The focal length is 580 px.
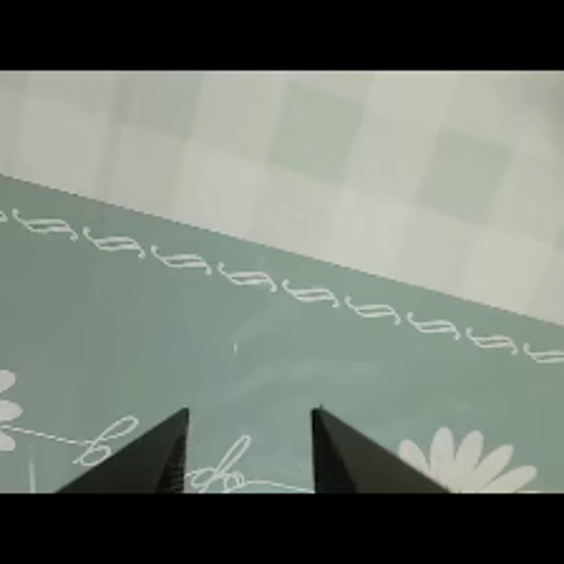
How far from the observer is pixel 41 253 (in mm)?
296

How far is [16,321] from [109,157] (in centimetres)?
9.9

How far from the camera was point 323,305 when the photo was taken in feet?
1.02

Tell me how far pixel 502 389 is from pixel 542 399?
2.5cm

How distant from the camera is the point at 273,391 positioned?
0.32m

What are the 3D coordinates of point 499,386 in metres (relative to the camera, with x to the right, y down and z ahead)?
(0.145, 0.041, 0.328)

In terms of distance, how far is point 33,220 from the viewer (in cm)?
29.1

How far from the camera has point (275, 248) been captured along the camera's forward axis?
0.987 ft

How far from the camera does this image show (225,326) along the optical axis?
31.1 centimetres

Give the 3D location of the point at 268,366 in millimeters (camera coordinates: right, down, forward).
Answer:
(13, 29, 319)

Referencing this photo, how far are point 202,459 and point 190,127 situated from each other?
0.18 metres

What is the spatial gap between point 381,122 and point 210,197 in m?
0.09

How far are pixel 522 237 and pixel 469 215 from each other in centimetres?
3.2

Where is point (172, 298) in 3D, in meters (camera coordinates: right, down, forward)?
(-0.038, -0.008, 0.306)

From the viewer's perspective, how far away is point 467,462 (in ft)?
1.12

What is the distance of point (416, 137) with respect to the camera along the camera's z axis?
288mm

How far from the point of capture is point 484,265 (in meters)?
0.31

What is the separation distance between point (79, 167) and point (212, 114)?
0.07m
